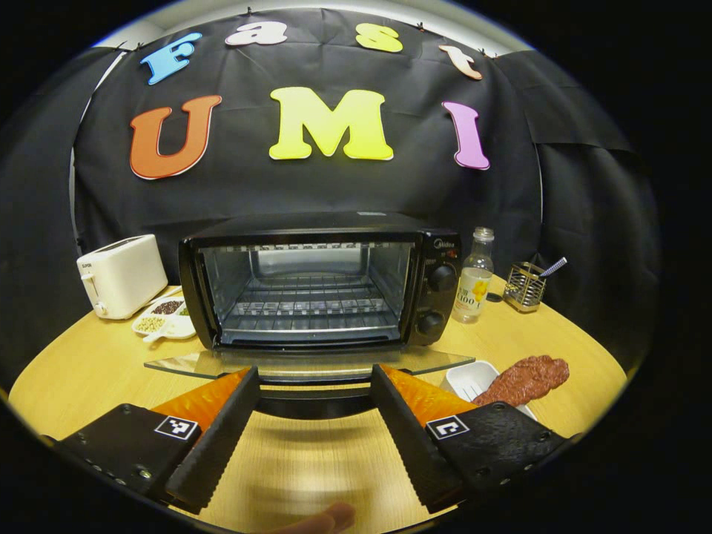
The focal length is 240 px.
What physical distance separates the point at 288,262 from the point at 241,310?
0.171m

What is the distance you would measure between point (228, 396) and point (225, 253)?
25.3cm

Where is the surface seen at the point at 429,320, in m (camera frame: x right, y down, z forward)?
(0.093, 0.075, 0.280)

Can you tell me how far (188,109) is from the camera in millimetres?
396

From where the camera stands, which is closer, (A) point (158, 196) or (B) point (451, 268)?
(B) point (451, 268)

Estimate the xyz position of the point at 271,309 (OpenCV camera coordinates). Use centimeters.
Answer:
(-12.7, 7.4, 33.6)

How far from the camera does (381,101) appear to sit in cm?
54.4

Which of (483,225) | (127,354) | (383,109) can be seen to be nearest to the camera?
(127,354)

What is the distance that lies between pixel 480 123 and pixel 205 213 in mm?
922

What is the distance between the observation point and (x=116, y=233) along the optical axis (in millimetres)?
421

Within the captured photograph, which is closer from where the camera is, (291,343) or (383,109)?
(291,343)

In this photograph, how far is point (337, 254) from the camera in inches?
18.82

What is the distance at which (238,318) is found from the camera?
0.969 ft

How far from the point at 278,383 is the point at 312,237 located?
153mm

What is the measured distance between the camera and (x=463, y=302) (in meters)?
0.378

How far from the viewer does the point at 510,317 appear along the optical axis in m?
0.403

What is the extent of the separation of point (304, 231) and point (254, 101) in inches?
22.78

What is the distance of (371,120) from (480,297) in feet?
1.887

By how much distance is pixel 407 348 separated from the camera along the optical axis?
0.298 m

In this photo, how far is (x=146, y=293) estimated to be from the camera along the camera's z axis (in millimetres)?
354

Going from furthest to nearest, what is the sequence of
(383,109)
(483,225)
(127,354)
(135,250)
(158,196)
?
(483,225) → (383,109) → (158,196) → (135,250) → (127,354)

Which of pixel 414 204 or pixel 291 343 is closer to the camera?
pixel 291 343

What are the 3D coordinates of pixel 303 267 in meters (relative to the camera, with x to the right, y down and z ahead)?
(-0.104, 0.001, 0.467)
